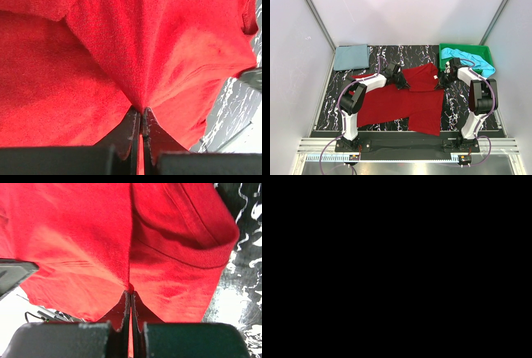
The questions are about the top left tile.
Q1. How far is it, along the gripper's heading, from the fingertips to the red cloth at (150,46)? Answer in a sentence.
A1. The forward distance from the fingertips along the gripper's pointing direction to the red cloth at (150,46) is 1.2 inches.

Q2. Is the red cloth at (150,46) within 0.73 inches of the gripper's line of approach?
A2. No.

